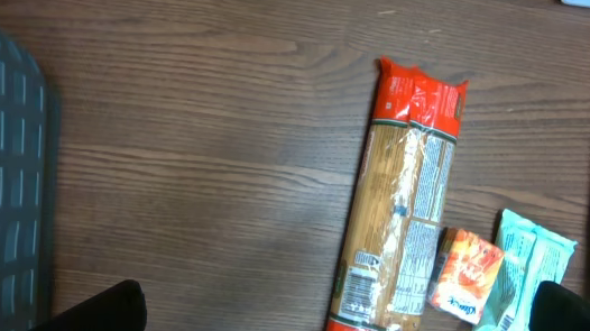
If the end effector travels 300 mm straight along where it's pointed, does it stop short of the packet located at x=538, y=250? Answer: Nope.
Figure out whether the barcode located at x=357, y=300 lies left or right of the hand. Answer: Right.
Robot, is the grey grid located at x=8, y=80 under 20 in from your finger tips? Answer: Yep.
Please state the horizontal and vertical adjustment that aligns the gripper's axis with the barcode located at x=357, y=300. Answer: 21 mm right, 166 mm down.
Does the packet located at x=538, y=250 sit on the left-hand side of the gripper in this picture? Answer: Nope.
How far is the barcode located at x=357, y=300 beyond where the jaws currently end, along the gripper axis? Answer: 164 mm.
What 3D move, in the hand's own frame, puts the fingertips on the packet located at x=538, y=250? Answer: 199 mm right, 148 mm down, 210 mm forward.
